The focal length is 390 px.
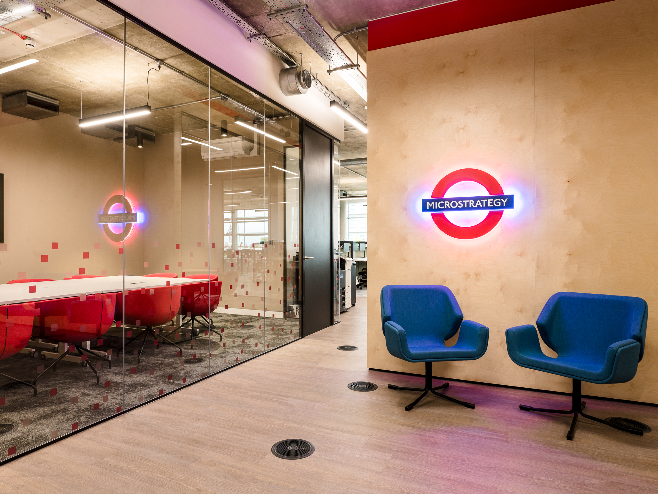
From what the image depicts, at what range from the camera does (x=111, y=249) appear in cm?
309

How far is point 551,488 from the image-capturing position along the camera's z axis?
2299 mm

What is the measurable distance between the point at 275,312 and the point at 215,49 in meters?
3.33

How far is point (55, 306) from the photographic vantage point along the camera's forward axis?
2.66m

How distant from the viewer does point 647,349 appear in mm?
3543

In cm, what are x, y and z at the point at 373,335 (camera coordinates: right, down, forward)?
(50, 101, 451)

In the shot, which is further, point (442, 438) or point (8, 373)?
point (442, 438)

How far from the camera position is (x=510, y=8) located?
3.98m

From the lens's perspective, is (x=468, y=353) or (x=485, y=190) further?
(x=485, y=190)

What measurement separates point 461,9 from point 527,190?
79.2 inches

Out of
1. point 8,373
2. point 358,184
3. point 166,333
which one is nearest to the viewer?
point 8,373

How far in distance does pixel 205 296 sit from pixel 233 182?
1.37 m

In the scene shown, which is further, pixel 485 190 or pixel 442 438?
pixel 485 190

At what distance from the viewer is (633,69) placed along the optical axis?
3593 millimetres

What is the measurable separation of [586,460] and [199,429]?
268cm

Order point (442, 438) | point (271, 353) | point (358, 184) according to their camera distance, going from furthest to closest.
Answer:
point (358, 184), point (271, 353), point (442, 438)

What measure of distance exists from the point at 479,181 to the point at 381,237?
116 cm

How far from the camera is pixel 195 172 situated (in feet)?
13.1

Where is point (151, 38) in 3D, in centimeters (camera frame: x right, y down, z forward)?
(-157, -184, 343)

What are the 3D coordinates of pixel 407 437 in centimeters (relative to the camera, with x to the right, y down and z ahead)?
(57, 139, 289)

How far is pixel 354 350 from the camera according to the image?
5283 millimetres

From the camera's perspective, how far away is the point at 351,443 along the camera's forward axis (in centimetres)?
277

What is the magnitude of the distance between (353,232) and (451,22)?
15.4 meters
